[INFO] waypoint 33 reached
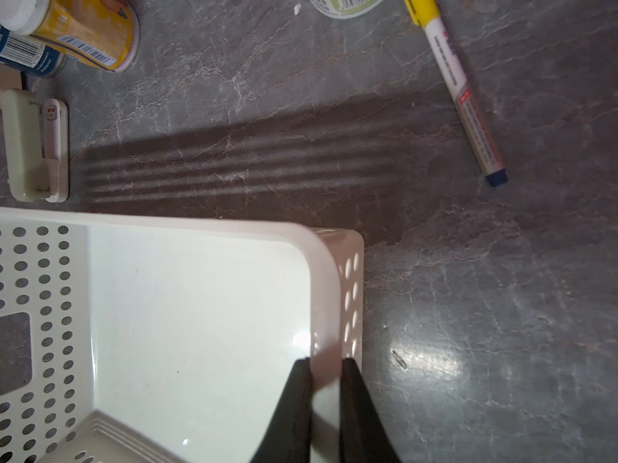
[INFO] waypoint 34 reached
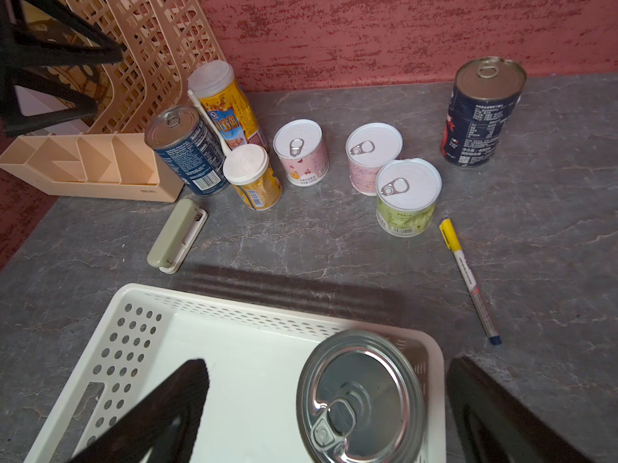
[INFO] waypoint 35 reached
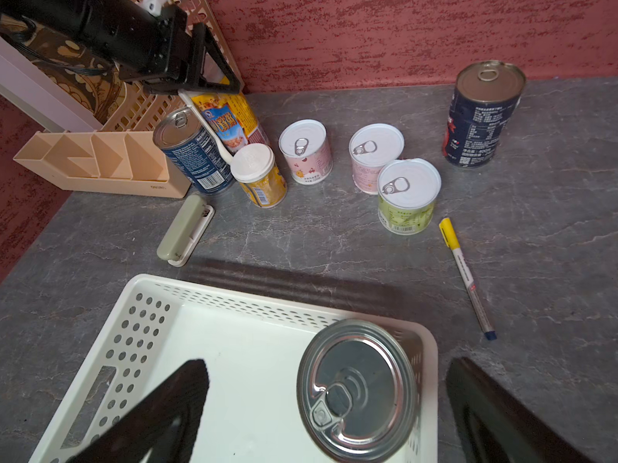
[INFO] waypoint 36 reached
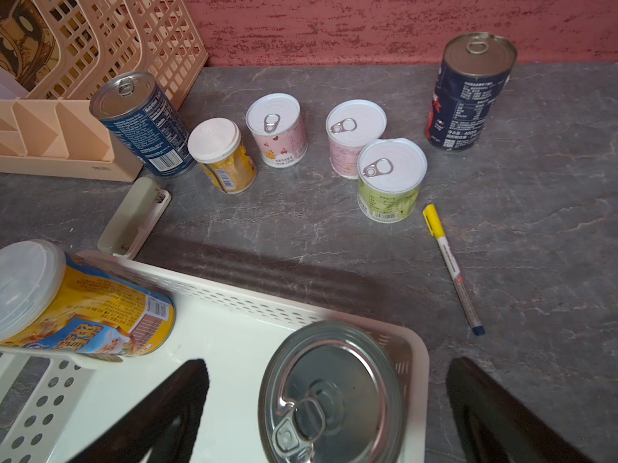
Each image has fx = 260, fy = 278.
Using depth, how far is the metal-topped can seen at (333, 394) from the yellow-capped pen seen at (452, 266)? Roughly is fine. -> 19 cm
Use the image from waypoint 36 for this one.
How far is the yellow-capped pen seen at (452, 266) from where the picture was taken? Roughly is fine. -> 27 cm
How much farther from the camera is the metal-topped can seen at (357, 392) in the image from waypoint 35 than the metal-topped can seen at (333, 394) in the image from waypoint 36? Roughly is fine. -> 3 cm
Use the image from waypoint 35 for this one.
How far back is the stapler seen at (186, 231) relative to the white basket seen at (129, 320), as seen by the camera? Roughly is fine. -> 9 cm
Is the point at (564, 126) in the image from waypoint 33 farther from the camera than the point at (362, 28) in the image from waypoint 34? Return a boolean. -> false
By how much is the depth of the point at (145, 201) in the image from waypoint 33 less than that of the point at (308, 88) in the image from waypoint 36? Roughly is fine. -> 20 cm
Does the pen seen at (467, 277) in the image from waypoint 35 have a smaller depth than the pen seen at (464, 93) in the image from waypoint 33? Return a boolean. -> false
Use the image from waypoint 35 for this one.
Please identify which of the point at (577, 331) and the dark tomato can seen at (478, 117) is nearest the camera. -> the point at (577, 331)
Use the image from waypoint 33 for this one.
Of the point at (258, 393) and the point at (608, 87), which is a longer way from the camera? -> the point at (258, 393)
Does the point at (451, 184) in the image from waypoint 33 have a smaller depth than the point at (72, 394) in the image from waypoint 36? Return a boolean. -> true
